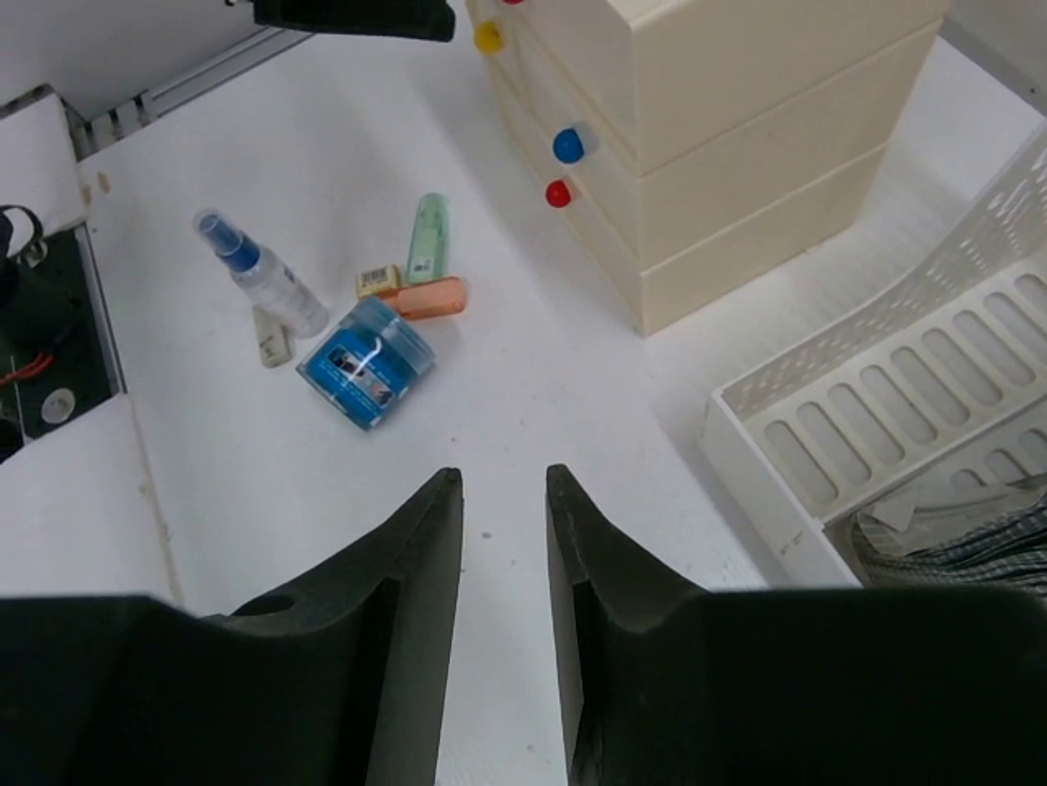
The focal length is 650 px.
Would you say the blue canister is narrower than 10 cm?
Yes.
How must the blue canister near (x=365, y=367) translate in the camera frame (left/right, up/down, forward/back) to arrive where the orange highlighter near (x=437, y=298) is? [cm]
right 3.6, then up 5.3, then forward 6.6
